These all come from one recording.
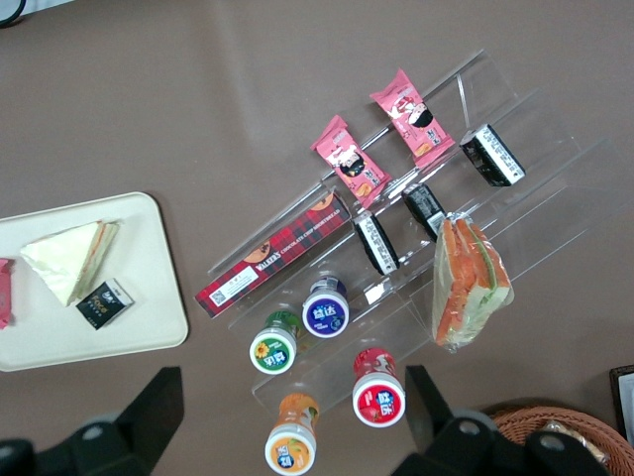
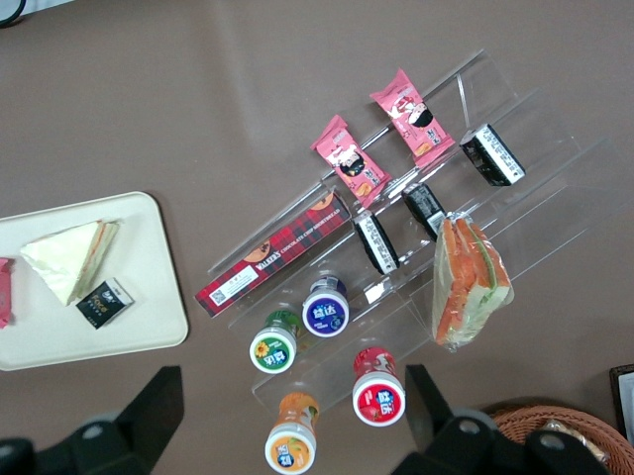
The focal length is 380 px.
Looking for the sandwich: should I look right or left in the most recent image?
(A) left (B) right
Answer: (A)
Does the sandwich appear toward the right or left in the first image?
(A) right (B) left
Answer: (B)
